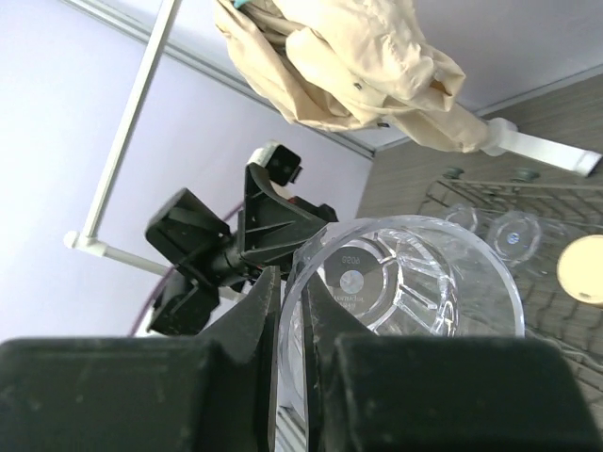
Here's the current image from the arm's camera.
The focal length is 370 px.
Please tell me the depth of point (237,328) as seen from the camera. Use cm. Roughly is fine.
Roughly 8 cm
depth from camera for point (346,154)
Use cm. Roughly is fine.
Roughly 103 cm
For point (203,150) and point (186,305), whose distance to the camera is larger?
Point (203,150)
